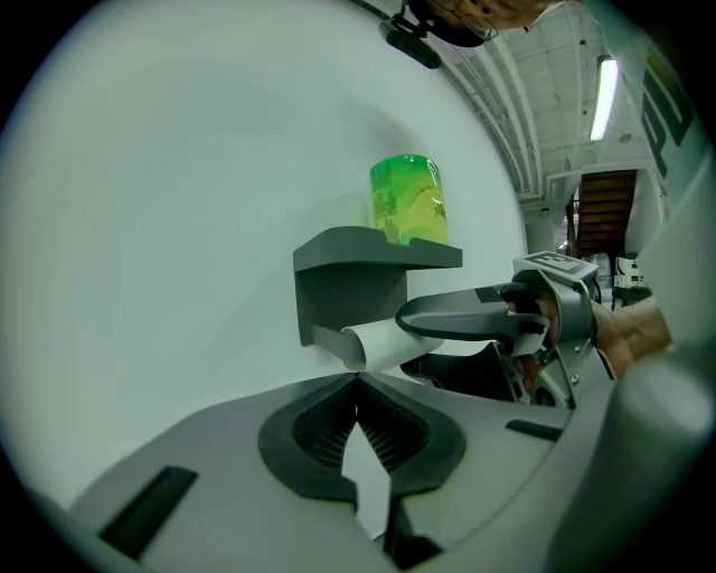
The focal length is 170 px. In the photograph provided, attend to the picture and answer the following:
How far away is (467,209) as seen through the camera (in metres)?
0.402

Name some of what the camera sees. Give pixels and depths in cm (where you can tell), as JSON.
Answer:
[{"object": "thin white paper strip", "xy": [367, 475]}, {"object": "old tube", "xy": [376, 343], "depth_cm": 11.1}]

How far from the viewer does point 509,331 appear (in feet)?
0.290

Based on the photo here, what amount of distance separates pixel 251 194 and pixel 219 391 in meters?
0.189

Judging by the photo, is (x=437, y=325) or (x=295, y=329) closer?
(x=437, y=325)

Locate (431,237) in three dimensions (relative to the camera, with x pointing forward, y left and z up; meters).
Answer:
(0.150, -0.068, 0.048)

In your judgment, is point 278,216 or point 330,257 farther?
point 278,216

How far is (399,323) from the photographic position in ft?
0.399

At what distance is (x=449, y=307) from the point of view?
10.9 centimetres

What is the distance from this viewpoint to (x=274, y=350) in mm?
151

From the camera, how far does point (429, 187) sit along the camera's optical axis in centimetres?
14.7

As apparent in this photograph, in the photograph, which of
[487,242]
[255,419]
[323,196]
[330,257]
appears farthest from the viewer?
[487,242]

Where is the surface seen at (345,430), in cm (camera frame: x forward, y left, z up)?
(8.7, 0.9, -8.9)

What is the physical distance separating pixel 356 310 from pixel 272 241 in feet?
0.396

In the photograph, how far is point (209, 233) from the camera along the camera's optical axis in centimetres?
11.4

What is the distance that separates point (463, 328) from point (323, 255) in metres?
0.102

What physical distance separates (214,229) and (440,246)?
20.5 cm

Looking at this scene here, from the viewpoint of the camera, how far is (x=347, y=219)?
193 mm
